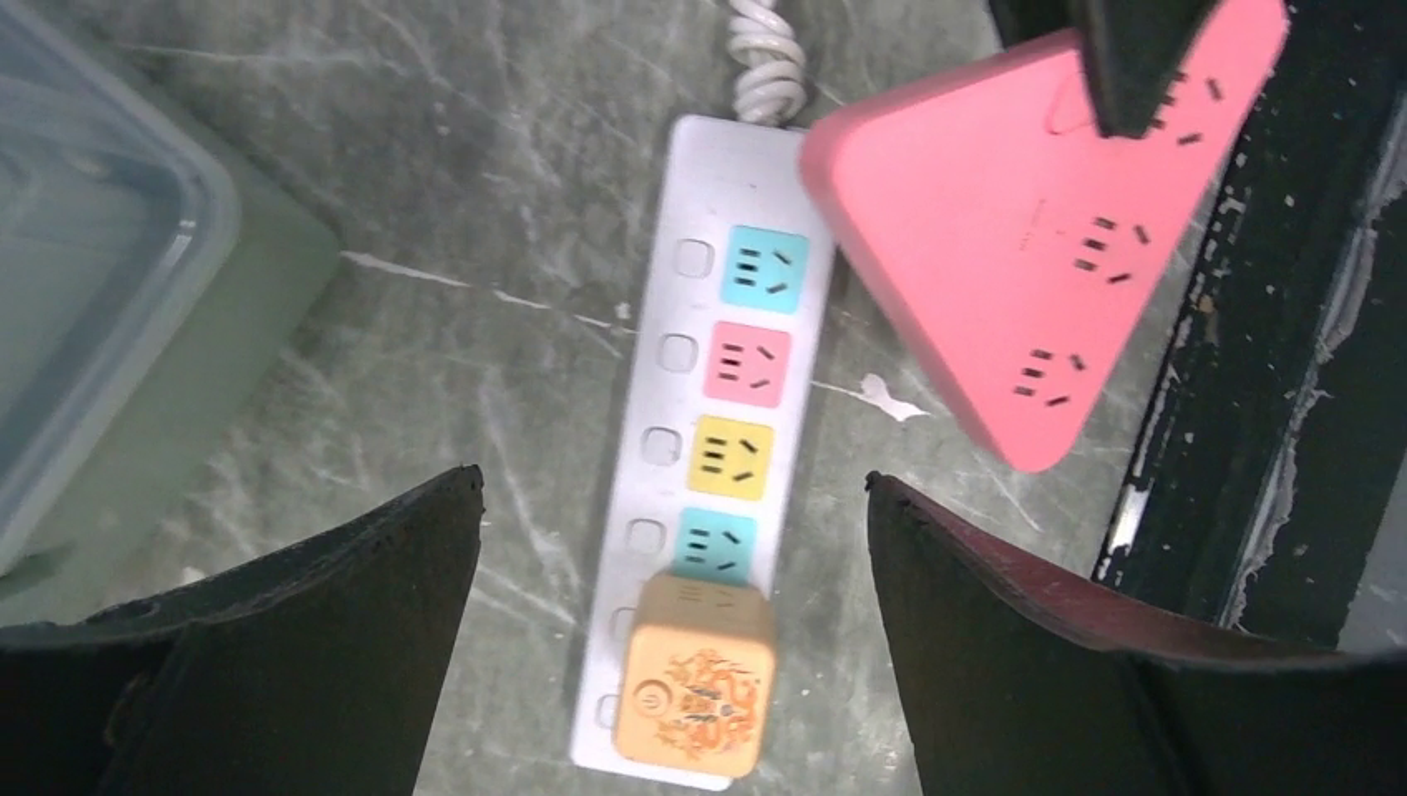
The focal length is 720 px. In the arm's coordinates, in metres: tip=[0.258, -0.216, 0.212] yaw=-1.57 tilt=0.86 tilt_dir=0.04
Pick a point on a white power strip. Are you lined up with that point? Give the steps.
White power strip: at (745, 247)
Where the gripper would land if lowered vertically: (705, 430)
Gap right in the picture ≈ 0.016 m
Gap up in the picture ≈ 0.080 m
Picture right, in the arm's axes = (cos(yaw), sin(yaw)) = (cos(-1.57), sin(-1.57)) = (0.001, -1.000)
Picture up, in the arm's axes = (-sin(yaw), cos(yaw)) = (1.000, 0.001)
Move = gap right × picture right + gap up × picture up = 0.016 × (0.001, -1.000) + 0.080 × (1.000, 0.001) = (0.080, -0.016) m
New position = tip + move = (0.258, -0.216) + (0.080, -0.016) = (0.338, -0.232) m
Length of the move = √(0.080² + (-0.016)²) = 0.082 m
Lined up (within 0.02 m)? 0.082 ≥ 0.02, so no
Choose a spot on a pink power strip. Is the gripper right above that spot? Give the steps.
Pink power strip: at (1009, 216)
Where the gripper would land if lowered vertically: (705, 430)
Gap right in the picture ≈ 0.089 m
Gap up in the picture ≈ 0.070 m
Picture right, in the arm's axes = (cos(yaw), sin(yaw)) = (cos(-1.57), sin(-1.57)) = (0.001, -1.000)
Picture up, in the arm's axes = (-sin(yaw), cos(yaw)) = (1.000, 0.001)
Move = gap right × picture right + gap up × picture up = 0.089 × (0.001, -1.000) + 0.070 × (1.000, 0.001) = (0.070, -0.089) m
New position = tip + move = (0.258, -0.216) + (0.070, -0.089) = (0.328, -0.305) m
Length of the move = √(0.070² + (-0.089)²) = 0.113 m
Lined up (within 0.02 m)? 0.113 ≥ 0.02, so no
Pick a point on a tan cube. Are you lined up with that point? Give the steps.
Tan cube: at (701, 650)
Where the gripper would land if lowered vertically: (705, 430)
Gap right in the picture ≈ 0.002 m
Gap up in the picture ≈ -0.077 m
Picture right, in the arm's axes = (cos(yaw), sin(yaw)) = (cos(-1.57), sin(-1.57)) = (0.001, -1.000)
Picture up, in the arm's axes = (-sin(yaw), cos(yaw)) = (1.000, 0.001)
Move = gap right × picture right + gap up × picture up = 0.002 × (0.001, -1.000) + (-0.077) × (1.000, 0.001) = (-0.077, -0.002) m
New position = tip + move = (0.258, -0.216) + (-0.077, -0.002) = (0.181, -0.218) m
Length of the move = √((-0.077)² + (-0.002)²) = 0.077 m
Lined up (within 0.02 m)? 0.077 ≥ 0.02, so no
